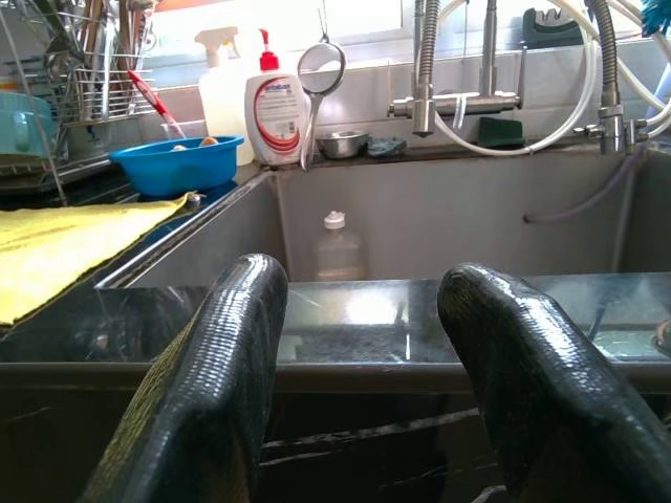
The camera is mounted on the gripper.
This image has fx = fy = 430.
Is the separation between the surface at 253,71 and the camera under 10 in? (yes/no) No
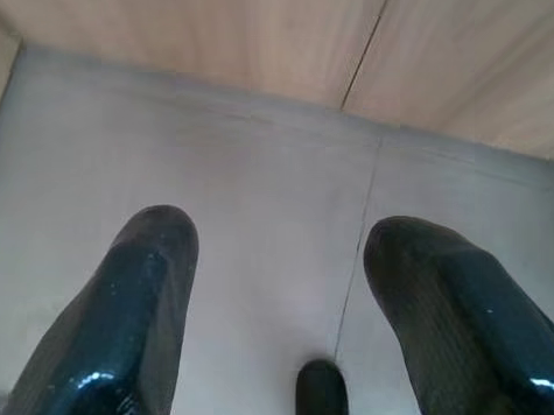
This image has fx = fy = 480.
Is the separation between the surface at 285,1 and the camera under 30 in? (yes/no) Yes
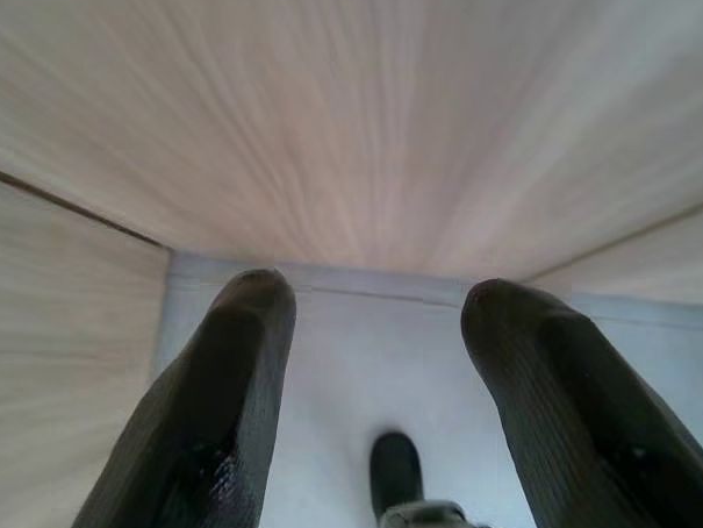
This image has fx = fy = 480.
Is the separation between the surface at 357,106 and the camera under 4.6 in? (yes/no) No
